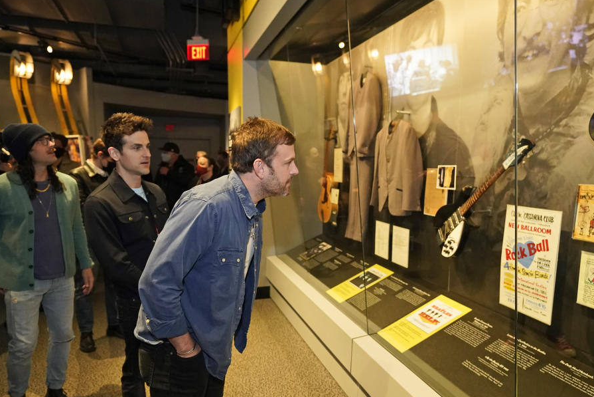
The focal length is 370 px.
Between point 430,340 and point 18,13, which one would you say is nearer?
point 430,340

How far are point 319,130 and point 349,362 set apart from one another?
1.80m

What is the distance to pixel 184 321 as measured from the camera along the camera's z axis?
1166 millimetres

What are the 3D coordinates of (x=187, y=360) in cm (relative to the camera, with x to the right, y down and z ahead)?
(-37, 54, 123)

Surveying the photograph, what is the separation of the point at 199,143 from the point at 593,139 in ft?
36.5

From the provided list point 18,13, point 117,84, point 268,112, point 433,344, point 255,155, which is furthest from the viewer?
point 117,84

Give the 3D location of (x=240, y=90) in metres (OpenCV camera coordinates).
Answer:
(-0.62, -1.19, 4.05)

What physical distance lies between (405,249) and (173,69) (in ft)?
22.7

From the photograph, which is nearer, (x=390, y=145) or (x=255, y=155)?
(x=255, y=155)

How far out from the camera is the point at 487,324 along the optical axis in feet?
5.98

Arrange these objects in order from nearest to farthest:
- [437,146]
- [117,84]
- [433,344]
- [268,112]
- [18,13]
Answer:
[433,344] → [437,146] → [268,112] → [18,13] → [117,84]

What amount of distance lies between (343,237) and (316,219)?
426mm

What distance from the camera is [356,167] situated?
2685 mm

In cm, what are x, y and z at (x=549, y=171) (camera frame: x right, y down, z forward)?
(124, -13, 183)

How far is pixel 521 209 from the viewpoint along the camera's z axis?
1.88 meters

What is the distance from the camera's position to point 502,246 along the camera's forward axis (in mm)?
2036

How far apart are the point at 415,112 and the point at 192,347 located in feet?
6.64

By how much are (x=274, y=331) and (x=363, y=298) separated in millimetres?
1161

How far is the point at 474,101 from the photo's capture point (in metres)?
2.19

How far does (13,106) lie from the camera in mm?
7195

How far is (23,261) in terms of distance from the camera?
1814mm

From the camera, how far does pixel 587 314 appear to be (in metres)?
1.64

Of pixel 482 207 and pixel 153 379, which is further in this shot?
pixel 482 207
